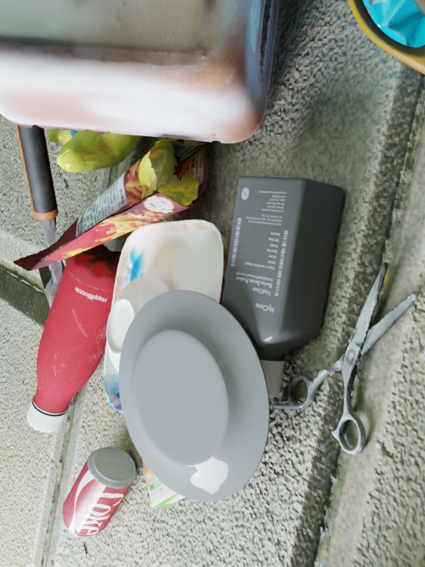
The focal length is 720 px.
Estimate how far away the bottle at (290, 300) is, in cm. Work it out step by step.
Opposite edges: (306, 179), (270, 397)
Physical span across the line of sight ≈ 17.8 cm
Span in pixels = √((306 - 270)² + (397 - 179)²) = 221 px
Distance from the camera = focal length · physical span / span in pixels = 720 · 17.8 / 221 = 58.0 cm
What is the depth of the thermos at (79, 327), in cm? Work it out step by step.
Opposite edges: (97, 246), (51, 432)
Physical span across the line of sight ≈ 21.8 cm
Span in pixels = √((97 - 51)² + (432 - 246)²) = 192 px
Distance from the camera = focal length · physical span / span in pixels = 720 · 21.8 / 192 = 81.8 cm
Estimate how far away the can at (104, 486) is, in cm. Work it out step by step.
Opposite edges: (123, 450), (72, 533)
Physical span across the line of sight ≈ 10.3 cm
Span in pixels = √((123 - 72)² + (533 - 450)²) = 97 px
Distance from the camera = focal length · physical span / span in pixels = 720 · 10.3 / 97 = 76.5 cm
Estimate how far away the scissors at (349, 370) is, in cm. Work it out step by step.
Opposite edges: (387, 263), (290, 409)
Physical span across the line of sight ≈ 13.2 cm
Span in pixels = √((387 - 290)² + (409 - 263)²) = 175 px
Distance from the camera = focal length · physical span / span in pixels = 720 · 13.2 / 175 = 54.3 cm
